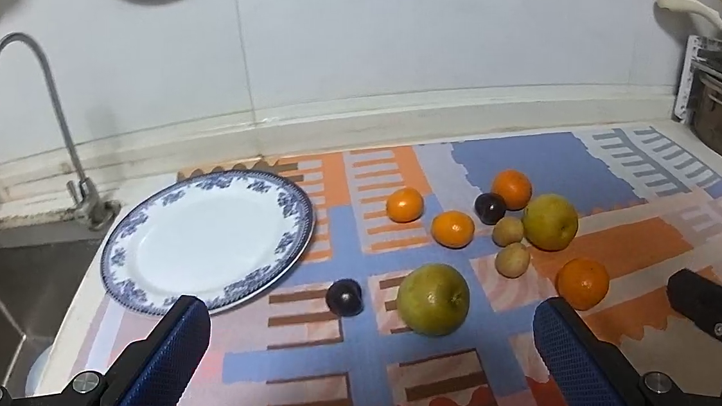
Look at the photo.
Q: A horizontal scan of the image sees the green fruit near column 435, row 291 before the curved steel faucet near column 92, row 210. At which edge, left or right, does the scan finish?
A: left
Q: Would a block dropped immediately to the image-left of the green fruit near column 435, row 291 crowd the space between the green fruit near column 435, row 291 and the curved steel faucet near column 92, row 210?
A: yes
